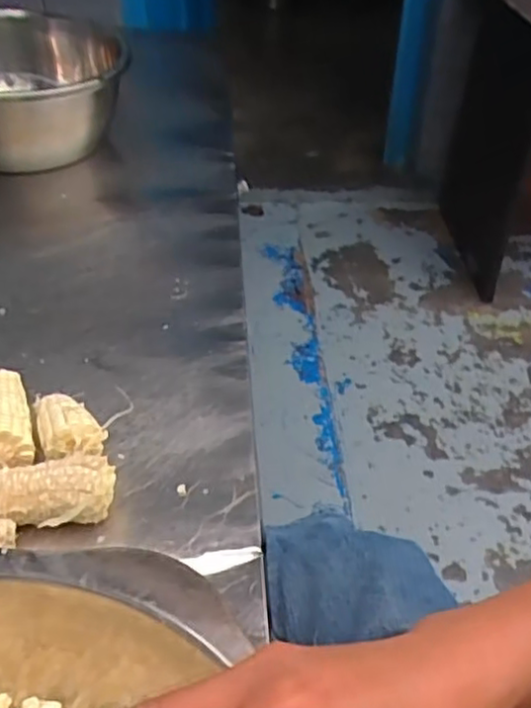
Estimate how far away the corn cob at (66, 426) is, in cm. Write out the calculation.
Endpoints: (36, 430), (106, 430)
True size: about 5.5 cm
Apparent size = 106 - 36 = 70 px
Focal length: about 680 px
Distance = focal length * true size / apparent size = 680 * 5.5 / 70 = 53.4 cm
